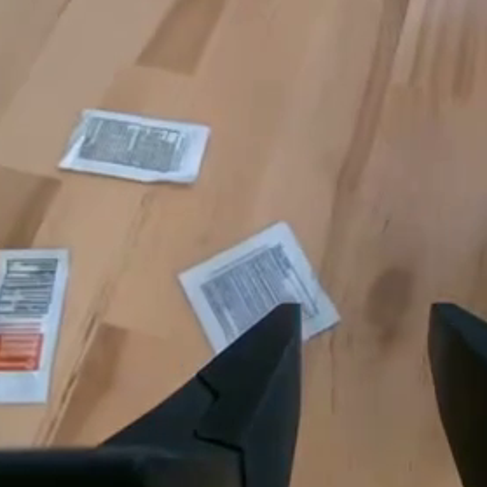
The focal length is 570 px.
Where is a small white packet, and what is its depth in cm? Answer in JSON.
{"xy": [20, 329], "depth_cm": 22.7}
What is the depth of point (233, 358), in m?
0.079
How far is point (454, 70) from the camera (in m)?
0.278
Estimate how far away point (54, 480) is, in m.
0.035
